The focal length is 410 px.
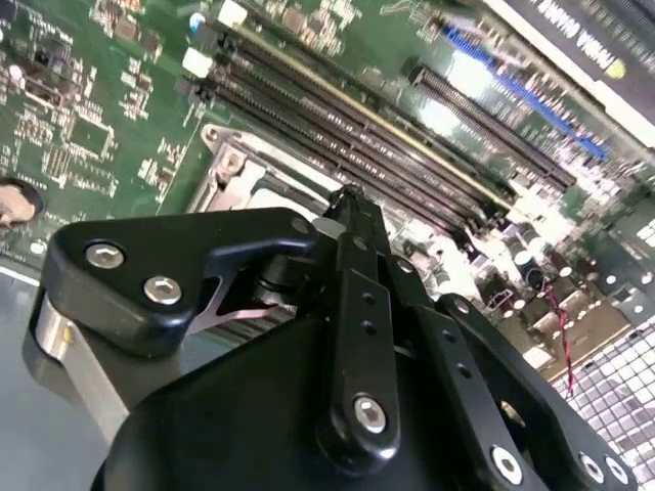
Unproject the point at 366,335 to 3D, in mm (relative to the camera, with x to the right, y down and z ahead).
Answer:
(8, 19, 82)

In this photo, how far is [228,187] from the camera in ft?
0.604

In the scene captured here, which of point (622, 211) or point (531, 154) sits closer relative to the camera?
point (531, 154)

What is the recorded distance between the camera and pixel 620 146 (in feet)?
0.577

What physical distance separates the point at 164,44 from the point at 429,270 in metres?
0.164

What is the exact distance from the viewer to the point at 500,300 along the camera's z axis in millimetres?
219

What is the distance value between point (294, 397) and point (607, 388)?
31.1 centimetres

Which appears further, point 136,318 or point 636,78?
point 636,78

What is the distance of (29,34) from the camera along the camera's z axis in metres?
0.155

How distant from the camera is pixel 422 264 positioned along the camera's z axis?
21.2 cm

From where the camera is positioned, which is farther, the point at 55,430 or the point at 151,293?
the point at 55,430

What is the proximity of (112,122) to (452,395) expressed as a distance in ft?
0.565

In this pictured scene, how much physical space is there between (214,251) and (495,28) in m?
0.083

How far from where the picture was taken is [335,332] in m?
0.081

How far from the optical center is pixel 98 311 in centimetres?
7.0

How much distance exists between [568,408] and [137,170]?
0.186 m

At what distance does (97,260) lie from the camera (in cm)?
7.3

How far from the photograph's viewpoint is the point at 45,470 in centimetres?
28.8

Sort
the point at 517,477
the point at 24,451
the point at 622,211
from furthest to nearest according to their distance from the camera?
the point at 24,451 → the point at 622,211 → the point at 517,477

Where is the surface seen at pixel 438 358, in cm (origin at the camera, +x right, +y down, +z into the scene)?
(2.4, 2.5, 8.6)

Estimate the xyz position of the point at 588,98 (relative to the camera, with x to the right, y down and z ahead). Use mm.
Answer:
(67, -36, 102)

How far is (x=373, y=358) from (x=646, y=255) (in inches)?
7.01

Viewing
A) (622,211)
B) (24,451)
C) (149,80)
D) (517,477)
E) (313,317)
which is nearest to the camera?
(517,477)
